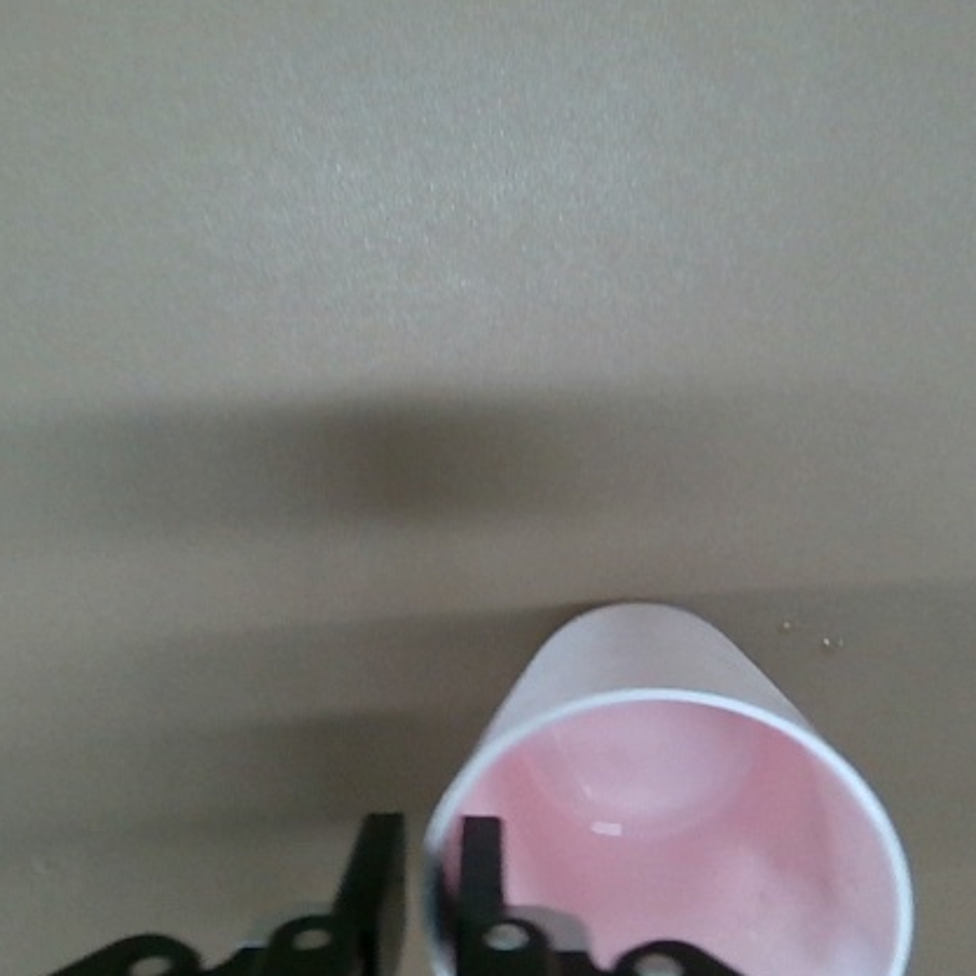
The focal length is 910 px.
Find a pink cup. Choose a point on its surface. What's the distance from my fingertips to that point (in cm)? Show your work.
Where the fingertips would meet: pixel (430, 872), depth ~ 16.4 cm
Pink cup: pixel (670, 799), depth ~ 22.1 cm
Forward = object depth - fingertip depth = 22.1 - 16.4 = 5.7 cm
Right of the fingertips ~ 5.5 cm
Down from the fingertips ~ 0.4 cm
Straight-line distance = sqrt(forward**2 + right**2 + down**2) = sqrt(5.7**2 + 5.5**2 + 0.4**2) = 7.9 cm
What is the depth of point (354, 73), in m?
0.190
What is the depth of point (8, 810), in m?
0.224
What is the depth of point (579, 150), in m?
0.195
